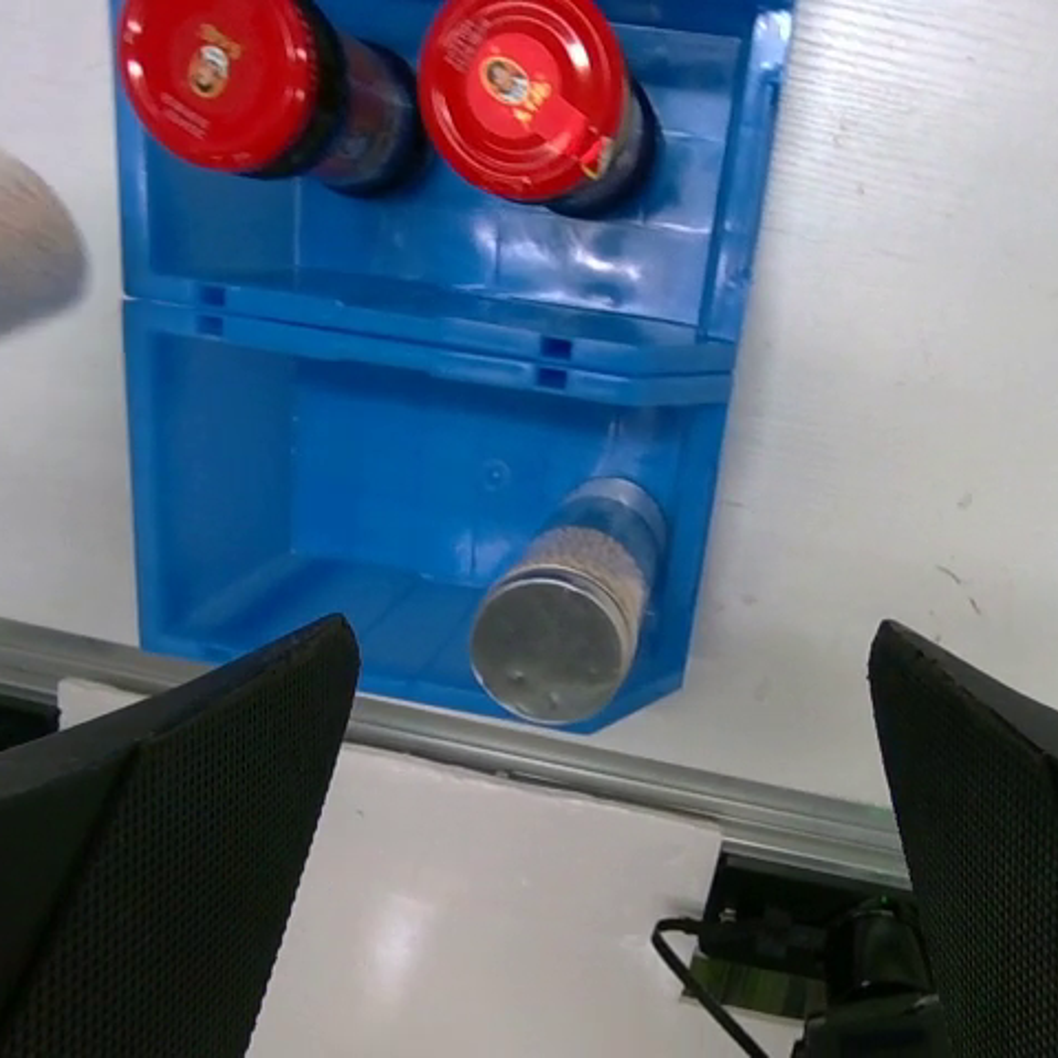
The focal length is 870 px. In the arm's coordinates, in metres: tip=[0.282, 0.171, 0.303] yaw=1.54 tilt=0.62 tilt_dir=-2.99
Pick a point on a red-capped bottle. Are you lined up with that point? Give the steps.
Red-capped bottle: at (245, 87)
Going straight down, the gripper lands at: (701, 431)
Gap right in the image ≈ -0.145 m
Gap up in the image ≈ 0.122 m
Image right, in the arm's axes = (cos(yaw), sin(yaw)) = (cos(1.54), sin(1.54)) = (0.031, 1.000)
Image up, in the arm's axes = (-sin(yaw), cos(yaw)) = (-1.000, 0.031)
Move = gap right × image right + gap up × image up = -0.145 × (0.031, 1.000) + 0.122 × (-1.000, 0.031) = (-0.126, -0.141) m
Target = tip + move = (0.282, 0.171) + (-0.126, -0.141) = (0.156, 0.030) m
Length of the move = √((-0.126)² + (-0.141)²) = 0.189 m
Lined up (within 0.02 m)? 0.189 ≥ 0.02, so no
